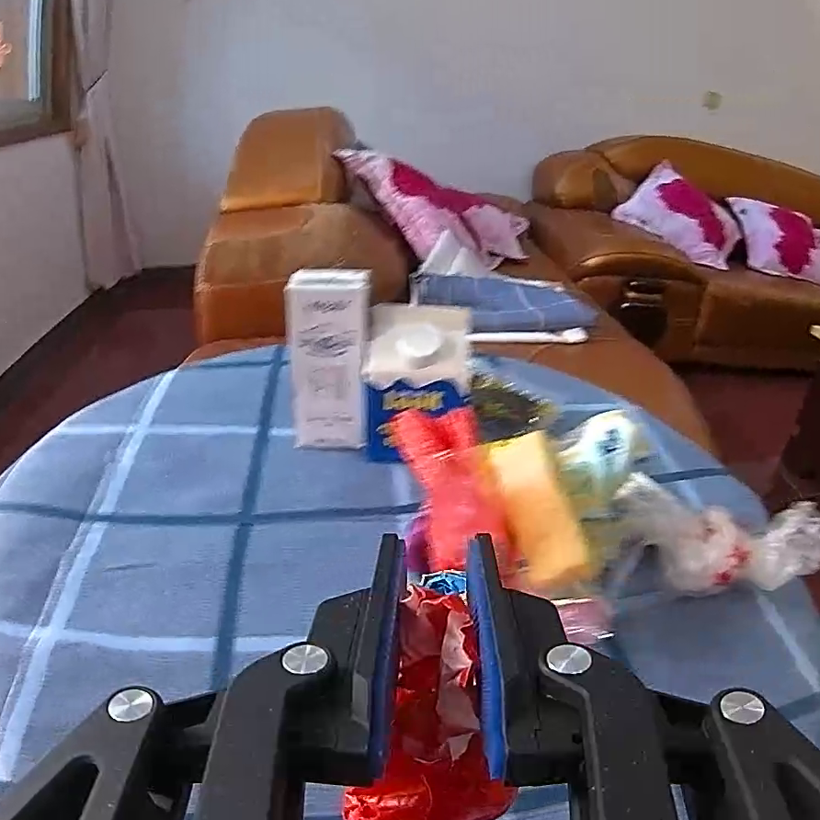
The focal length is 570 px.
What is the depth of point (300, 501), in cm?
37.8
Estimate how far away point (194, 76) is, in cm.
206.4
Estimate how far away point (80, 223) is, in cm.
200.8
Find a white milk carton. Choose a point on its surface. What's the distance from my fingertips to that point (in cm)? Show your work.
Where the fingertips would meet: pixel (433, 560), depth ≈ 13.1 cm
White milk carton: pixel (328, 303), depth ≈ 37.7 cm
Ahead = object depth − fingertip depth = 37.7 − 13.1 = 24.6 cm
Right of the fingertips ≈ -7.1 cm
Down from the fingertips ≈ -10.8 cm
Distance = √(ahead² + right² + down²) = √(24.6² + (-7.1)² + (-10.8)²) = 27.8 cm
